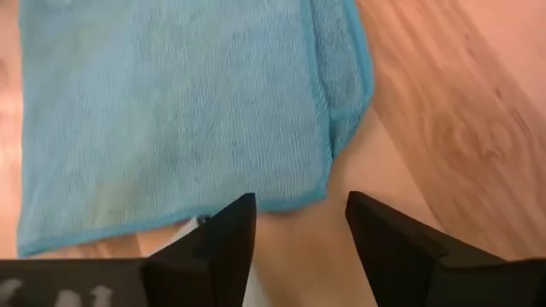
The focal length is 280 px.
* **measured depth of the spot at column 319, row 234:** 11.2 cm
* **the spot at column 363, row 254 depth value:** 9.2 cm
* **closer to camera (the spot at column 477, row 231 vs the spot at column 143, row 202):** the spot at column 477, row 231
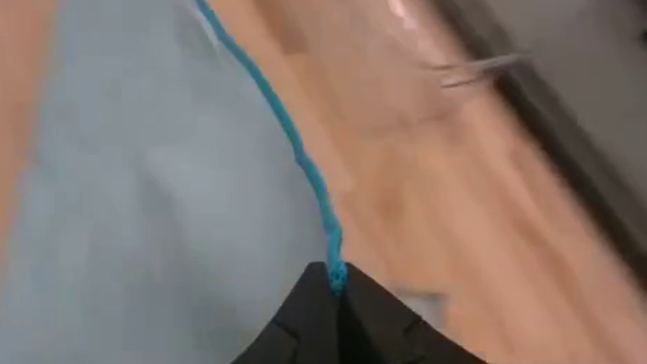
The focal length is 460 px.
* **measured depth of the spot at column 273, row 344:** 6.6 cm
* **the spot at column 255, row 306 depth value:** 33.0 cm
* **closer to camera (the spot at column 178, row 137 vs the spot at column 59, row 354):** the spot at column 59, row 354
